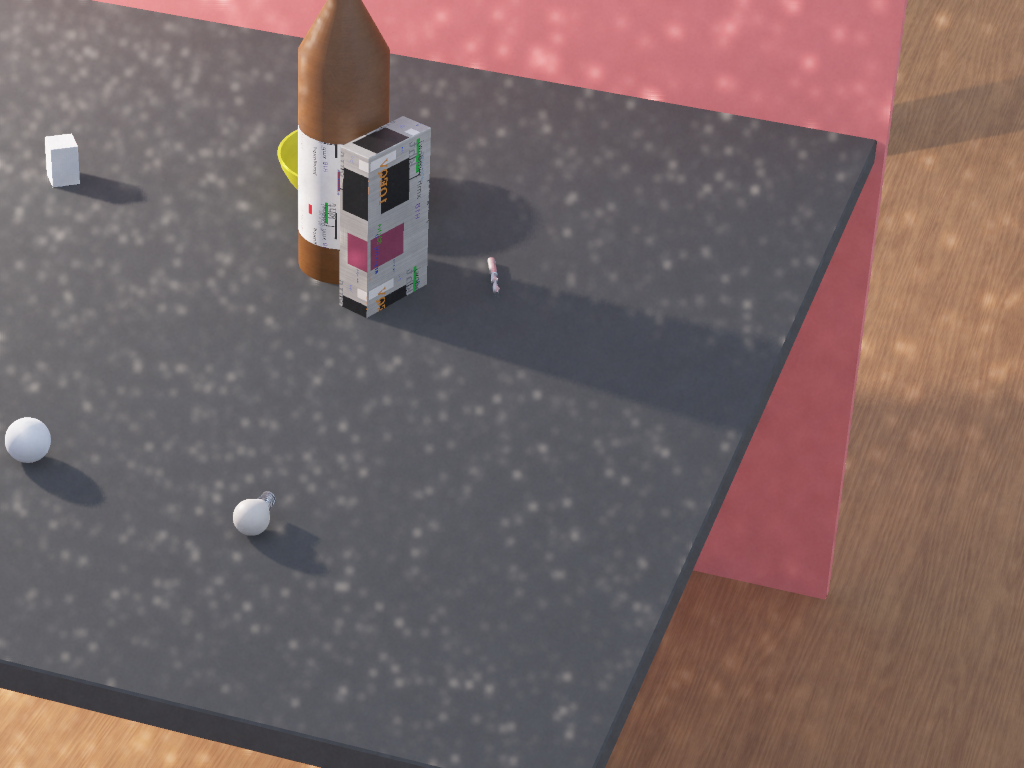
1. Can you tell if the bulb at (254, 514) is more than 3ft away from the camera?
yes
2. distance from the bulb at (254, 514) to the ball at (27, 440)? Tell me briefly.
The estimated distance from the ball at (27, 440) to the bulb at (254, 514) is 0.7ft.
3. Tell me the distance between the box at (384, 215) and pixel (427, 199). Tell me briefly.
The box at (384, 215) and pixel (427, 199) are 0.2ft apart.
